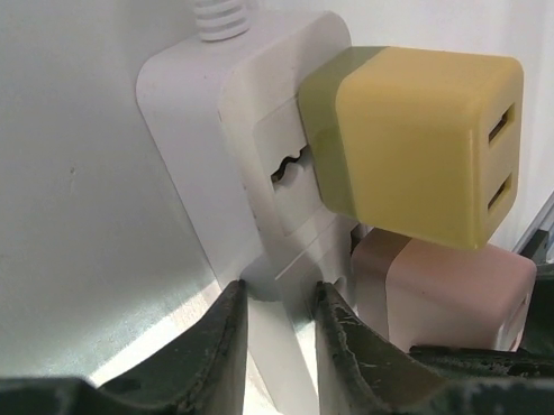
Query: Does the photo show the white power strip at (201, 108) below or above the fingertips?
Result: Above
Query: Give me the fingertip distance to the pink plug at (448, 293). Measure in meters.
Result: 0.050m
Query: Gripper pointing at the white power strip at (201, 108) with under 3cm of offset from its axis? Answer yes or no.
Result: No
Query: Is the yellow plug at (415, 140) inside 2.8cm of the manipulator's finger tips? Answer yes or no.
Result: No
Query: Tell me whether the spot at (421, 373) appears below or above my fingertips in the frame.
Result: Below
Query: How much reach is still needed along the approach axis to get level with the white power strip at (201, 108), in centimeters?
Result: 0.5cm
